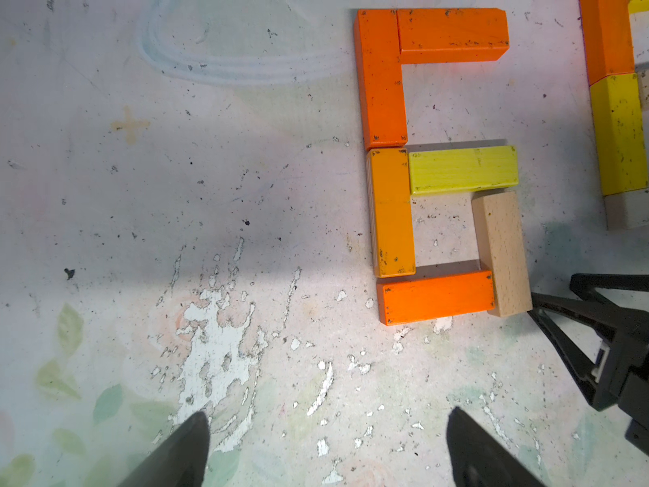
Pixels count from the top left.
**Depth of the orange bottom bar near column 437, row 297 from the viewer?**
0.202 metres

**Camera-to-point column 10, row 222 range?**
0.178 metres

**distance camera point column 561, row 80**
0.236 metres

**What is the distance between the camera and point column 24, row 436?**
0.172 metres

**How far into the scene is point column 273, row 215, counting from the camera?**
0.200 metres

**Check: point column 499, row 44 nearer than 0.1 metres to camera? (Y/N)**
N

